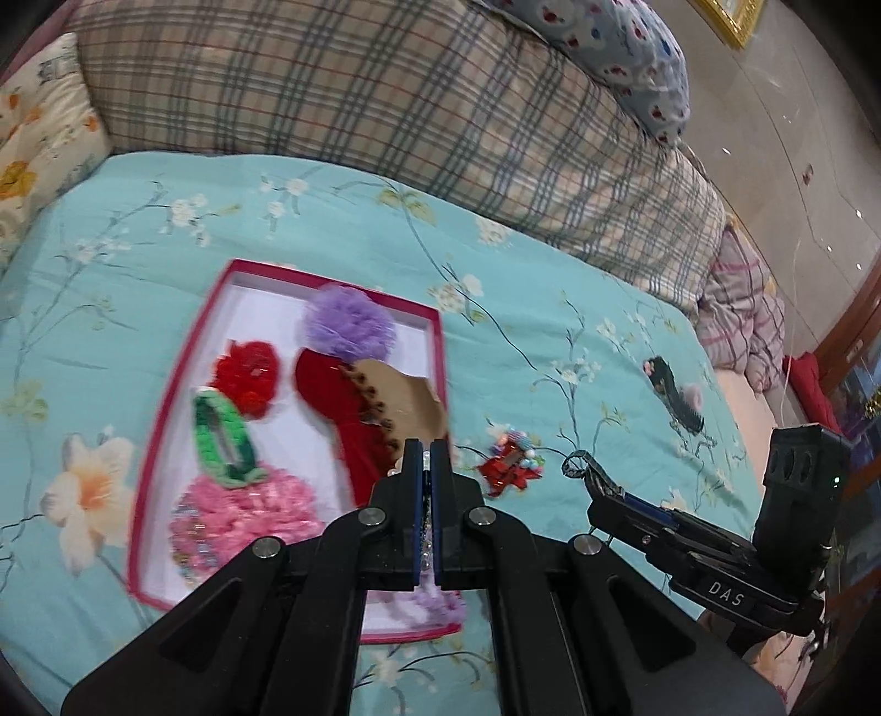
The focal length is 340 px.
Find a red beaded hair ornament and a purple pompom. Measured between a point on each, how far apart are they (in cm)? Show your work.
Red beaded hair ornament: at (510, 466), depth ≈ 29.1 cm
Purple pompom: at (348, 323), depth ≈ 27.9 cm
Offset across the image ≈ 18.9 cm
Depth offset = 29.1 − 27.9 = 1.2 cm
Straight-line distance = √(offset across the image² + depth offset²) = √(18.9² + 1.2²) = 18.9 cm
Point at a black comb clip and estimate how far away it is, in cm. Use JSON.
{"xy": [680, 400], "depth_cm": 43.2}
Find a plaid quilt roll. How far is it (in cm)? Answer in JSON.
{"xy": [386, 94], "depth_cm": 31.8}
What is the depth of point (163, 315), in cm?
23.6
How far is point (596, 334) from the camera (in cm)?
43.3
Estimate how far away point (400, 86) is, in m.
0.312
